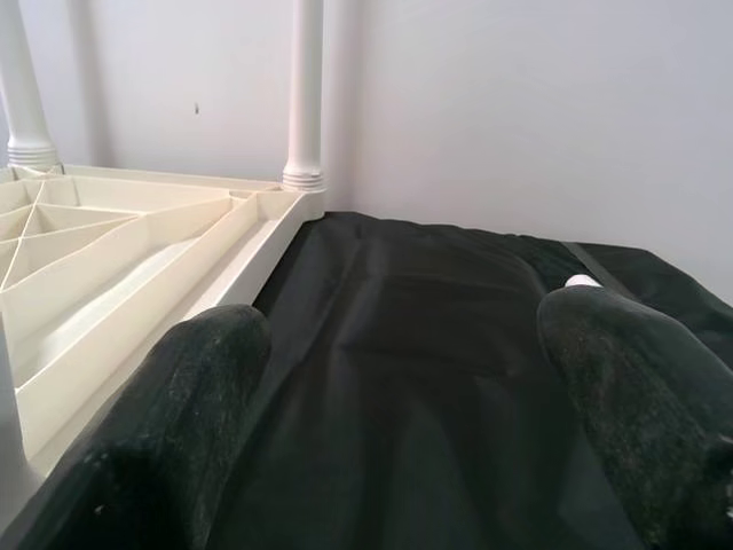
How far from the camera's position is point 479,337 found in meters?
0.344

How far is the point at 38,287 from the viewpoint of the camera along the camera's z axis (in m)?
0.284

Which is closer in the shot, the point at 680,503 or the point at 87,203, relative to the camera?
the point at 680,503

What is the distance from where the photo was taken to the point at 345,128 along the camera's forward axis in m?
0.612

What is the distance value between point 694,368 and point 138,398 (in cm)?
7.6

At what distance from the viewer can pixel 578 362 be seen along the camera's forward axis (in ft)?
0.278

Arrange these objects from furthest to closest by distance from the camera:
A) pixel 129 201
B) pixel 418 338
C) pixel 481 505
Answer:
1. pixel 129 201
2. pixel 418 338
3. pixel 481 505

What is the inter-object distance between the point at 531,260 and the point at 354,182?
0.262 meters

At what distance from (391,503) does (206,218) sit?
1.112 ft

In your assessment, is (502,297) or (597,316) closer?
(597,316)

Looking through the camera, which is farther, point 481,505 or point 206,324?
point 481,505

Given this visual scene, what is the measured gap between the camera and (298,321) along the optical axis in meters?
0.341

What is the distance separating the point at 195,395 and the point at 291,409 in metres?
0.199

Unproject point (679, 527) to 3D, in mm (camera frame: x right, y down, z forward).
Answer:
(43, 35, 61)

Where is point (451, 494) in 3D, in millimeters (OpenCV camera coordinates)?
(41, 106, 213)

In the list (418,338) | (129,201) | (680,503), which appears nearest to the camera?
(680,503)

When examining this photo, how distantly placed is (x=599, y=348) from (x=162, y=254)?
1.305ft

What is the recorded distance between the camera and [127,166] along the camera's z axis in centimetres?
68.0

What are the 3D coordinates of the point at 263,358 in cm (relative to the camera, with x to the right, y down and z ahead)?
(-2.2, 2.0, 10.1)

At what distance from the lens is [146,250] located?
0.399 m

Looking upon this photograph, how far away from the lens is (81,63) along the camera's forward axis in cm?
62.3

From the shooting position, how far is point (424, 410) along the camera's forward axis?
0.263m

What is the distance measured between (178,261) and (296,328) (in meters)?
0.094
